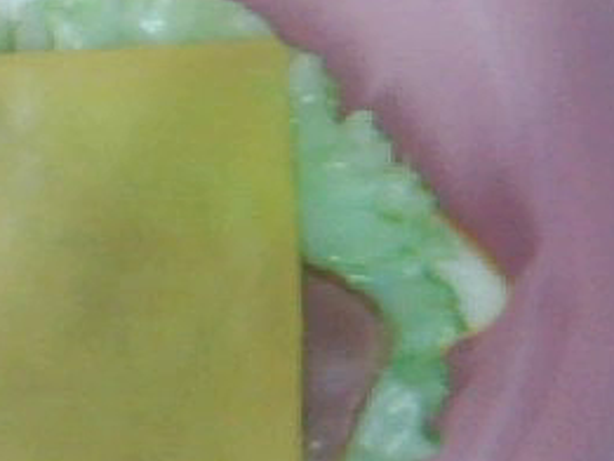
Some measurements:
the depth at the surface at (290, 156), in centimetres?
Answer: About 17.5 cm.
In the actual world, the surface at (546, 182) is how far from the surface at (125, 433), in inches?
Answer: About 3.3 in apart.
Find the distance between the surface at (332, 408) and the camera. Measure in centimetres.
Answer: Roughly 18.6 cm from the viewpoint.
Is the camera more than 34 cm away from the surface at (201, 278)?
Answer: No
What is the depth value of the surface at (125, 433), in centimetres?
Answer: I'd say 17.6 cm.
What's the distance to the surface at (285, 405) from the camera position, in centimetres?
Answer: Roughly 18.0 cm.
